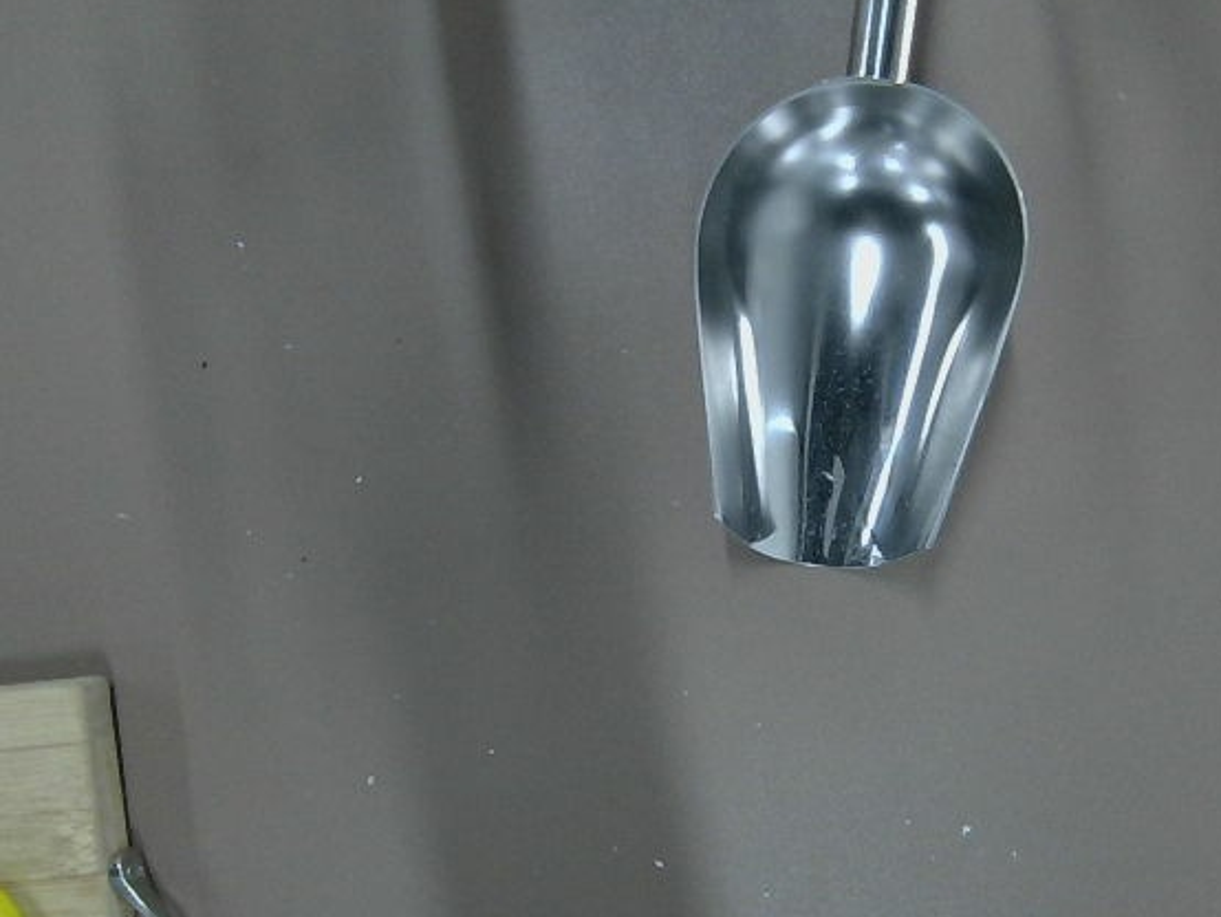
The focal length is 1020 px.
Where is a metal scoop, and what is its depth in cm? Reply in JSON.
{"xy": [860, 252], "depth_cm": 30.5}
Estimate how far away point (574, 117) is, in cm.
34.3
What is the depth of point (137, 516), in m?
0.35
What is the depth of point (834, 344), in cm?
31.1
